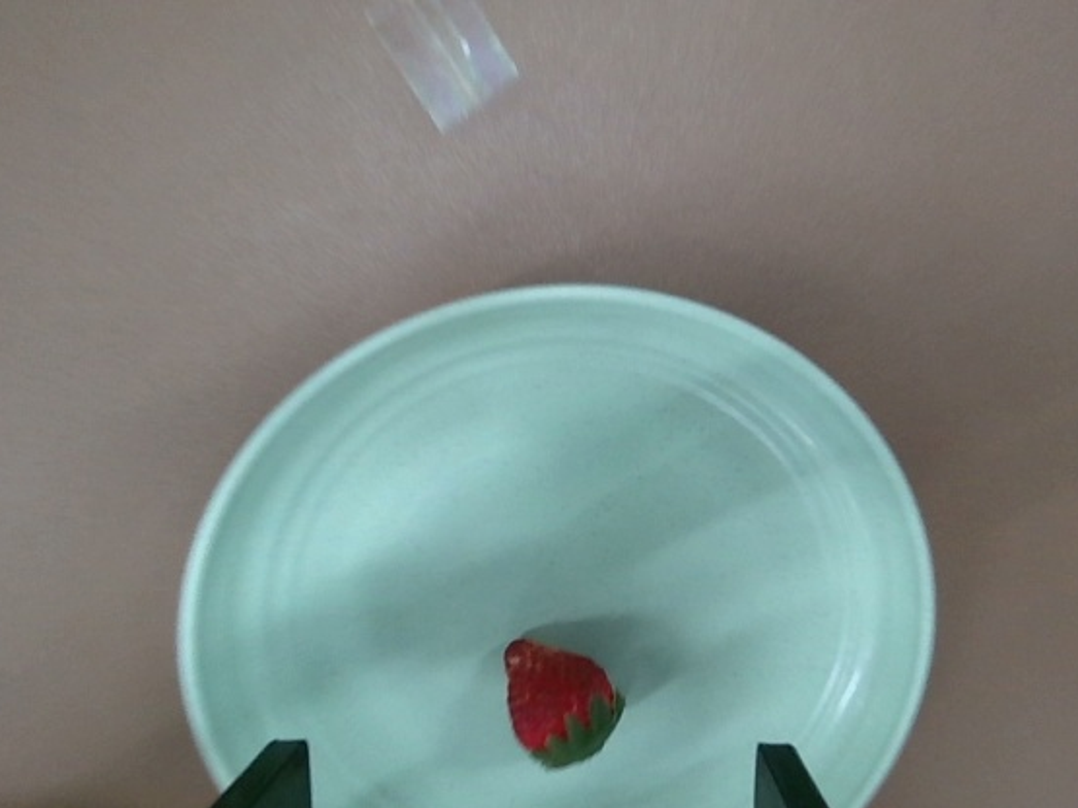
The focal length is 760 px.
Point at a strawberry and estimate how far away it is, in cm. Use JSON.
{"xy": [562, 706], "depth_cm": 20.0}
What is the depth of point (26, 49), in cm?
17.1
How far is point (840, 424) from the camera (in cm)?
18.8
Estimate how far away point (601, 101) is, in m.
0.184
